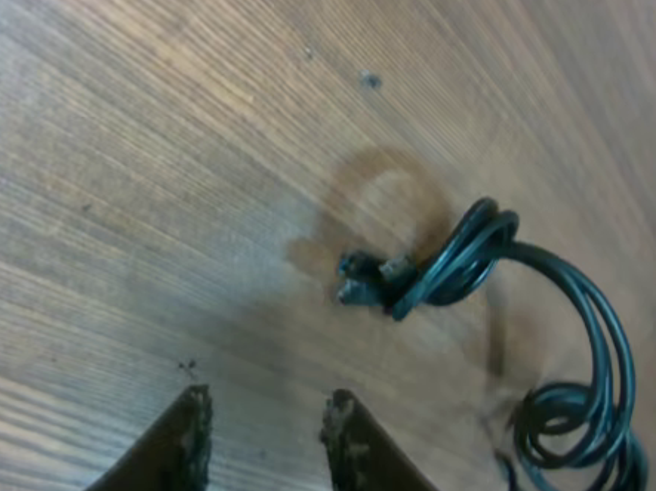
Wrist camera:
How far does the camera sit from the spot at 88,460?
(a) 18.6 centimetres
(b) 58.6 centimetres
(c) 33.0 centimetres
Answer: a
Let me check the distance from the spot at 301,99 to the spot at 296,201.
(a) 4.4 centimetres
(b) 2.6 centimetres
Answer: a
In three-dimensional space, how far apart are the spot at 179,161 and the spot at 83,14?
(a) 2.5 centimetres
(b) 9.0 centimetres
(c) 5.9 centimetres
(d) 3.8 centimetres
Answer: c
how far away is the spot at 108,158 from the spot at 273,77
(a) 7.3 centimetres
(b) 63.0 centimetres
(c) 30.8 centimetres
(d) 15.0 centimetres
Answer: a
Range to the spot at 108,158?
(a) 7.5 centimetres
(b) 78.5 centimetres
(c) 35.9 centimetres
(d) 16.4 centimetres
Answer: d
Looking at this photo, is the spot at 83,14 or the spot at 179,161 farther from where the picture was taken?
(a) the spot at 83,14
(b) the spot at 179,161
Answer: b
Quick one: depth of the spot at 301,99?
(a) 35.4 centimetres
(b) 20.3 centimetres
Answer: b
